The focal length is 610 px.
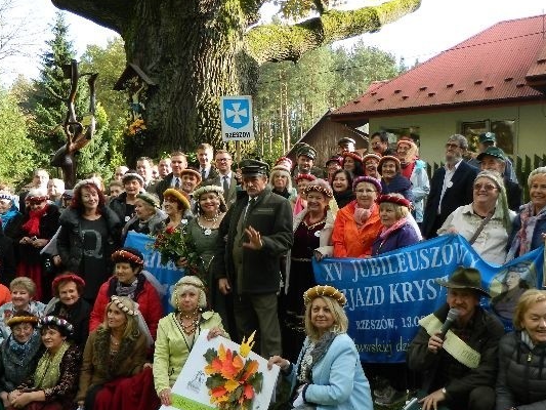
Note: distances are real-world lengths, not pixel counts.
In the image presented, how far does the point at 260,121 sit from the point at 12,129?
820 inches

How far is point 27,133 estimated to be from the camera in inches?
1553

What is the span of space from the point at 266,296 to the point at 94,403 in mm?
1817

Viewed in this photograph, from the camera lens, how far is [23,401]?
561 cm

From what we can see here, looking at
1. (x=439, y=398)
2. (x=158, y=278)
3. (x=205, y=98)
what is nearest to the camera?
(x=439, y=398)

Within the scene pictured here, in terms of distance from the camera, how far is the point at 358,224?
5782 millimetres

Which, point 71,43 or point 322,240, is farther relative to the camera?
point 71,43

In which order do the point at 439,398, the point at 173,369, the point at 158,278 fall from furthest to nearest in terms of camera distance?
the point at 158,278, the point at 173,369, the point at 439,398

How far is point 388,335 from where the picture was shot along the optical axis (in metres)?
5.37

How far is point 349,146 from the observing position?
33.6 feet

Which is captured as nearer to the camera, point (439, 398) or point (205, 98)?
point (439, 398)

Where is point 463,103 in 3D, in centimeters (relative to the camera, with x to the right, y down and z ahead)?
(546, -292, 1746)

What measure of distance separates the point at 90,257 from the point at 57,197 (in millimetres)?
2272

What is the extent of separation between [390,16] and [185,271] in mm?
11517

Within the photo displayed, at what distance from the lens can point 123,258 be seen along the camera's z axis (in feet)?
20.2

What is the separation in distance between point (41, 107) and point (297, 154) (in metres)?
32.7

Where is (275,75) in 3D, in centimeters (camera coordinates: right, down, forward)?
(21, -1083, 5211)

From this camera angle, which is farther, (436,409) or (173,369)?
(173,369)

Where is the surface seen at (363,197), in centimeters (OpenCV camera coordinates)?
(84, -7, 570)

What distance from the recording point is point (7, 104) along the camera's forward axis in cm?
3815

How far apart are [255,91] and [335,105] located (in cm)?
4619

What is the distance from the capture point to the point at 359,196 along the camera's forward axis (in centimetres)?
570

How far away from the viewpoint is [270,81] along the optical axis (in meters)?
51.8
